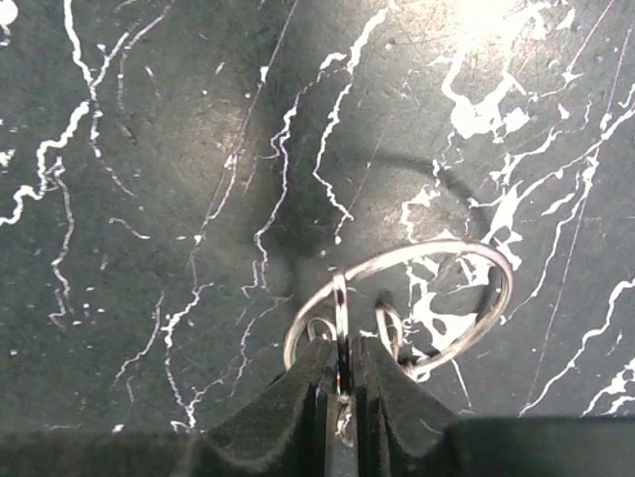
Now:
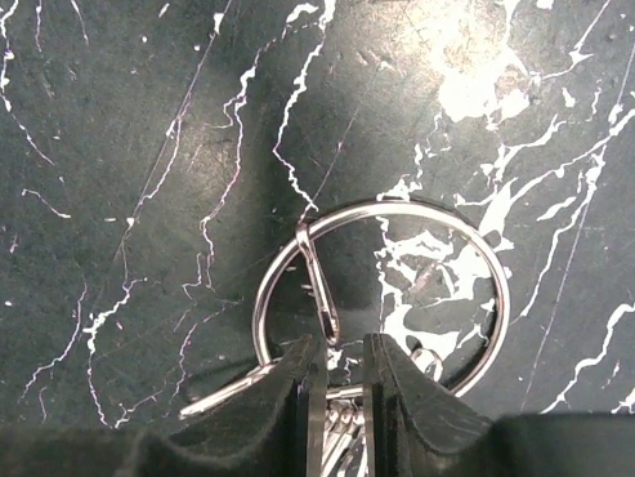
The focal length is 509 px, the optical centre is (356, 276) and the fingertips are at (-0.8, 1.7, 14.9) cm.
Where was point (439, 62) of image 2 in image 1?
[450, 91]
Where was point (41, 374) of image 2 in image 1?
[129, 366]
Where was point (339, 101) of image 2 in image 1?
[367, 129]
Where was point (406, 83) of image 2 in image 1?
[423, 109]
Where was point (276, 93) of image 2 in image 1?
[314, 126]
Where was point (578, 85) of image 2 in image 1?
[572, 100]
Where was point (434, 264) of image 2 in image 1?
[454, 258]
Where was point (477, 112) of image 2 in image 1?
[484, 129]
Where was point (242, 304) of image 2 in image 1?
[292, 300]
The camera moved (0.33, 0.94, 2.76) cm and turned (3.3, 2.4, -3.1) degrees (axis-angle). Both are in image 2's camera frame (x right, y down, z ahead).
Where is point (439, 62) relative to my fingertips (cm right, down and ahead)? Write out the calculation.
Same point in image 1: (450, 91)
Lens distortion: small
Corrected for the turn = (450, 91) rotated by (-3.3, -2.4, 3.1) degrees = (435, 129)
Disparity in y = 129 - 62 = 67 px
Pixels from centre = 129 - 276 = -147 px
Depth = (focal length * move down - pixels from centre * move ahead) / disparity = (509 * 0.94 - (-147) * 2.76) / 67 = (478.46 - (-405.72)) / 67 = 884.18 / 67 = 13.2 cm
Right of the camera = (x - centre x) * depth / focal length = (439 - 356) * 13.2 / 509 = 2.2 cm
Down from the camera = (y - centre y) * depth / focal length = (62 - 276) * 13.2 / 509 = -5.5 cm
From the fingertips = (right, down, depth) - fingertips = (2.2, -5.5, 13.2) - (-0.8, 1.7, 14.9) = (3.0, -7.2, -1.7) cm
If I closed now, would that point be between the fingertips? no
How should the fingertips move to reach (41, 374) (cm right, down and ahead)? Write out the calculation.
Same point in image 1: (129, 366)
Lens distortion: small
Corrected for the turn = (129, 366) rotated by (-3.3, -2.4, 3.1) degrees = (95, 385)
Disparity in x = 95 - 41 = 54 px
Pixels from centre = 95 - 356 = -261 px
Depth = (focal length * move right - pixels from centre * move ahead) / disparity = (509 * 0.33 - (-261) * 2.76) / 54 = (167.97 - (-720.36)) / 54 = 888.33 / 54 = 16.5 cm
Right of the camera: about -10.4 cm
Down from the camera: about 3.2 cm
From the fingertips = (right, down, depth) - fingertips = (-10.4, 3.2, 16.5) - (-0.8, 1.7, 14.9) = (-9.6, 1.5, 1.6) cm
If I closed now, would that point be between the fingertips? no
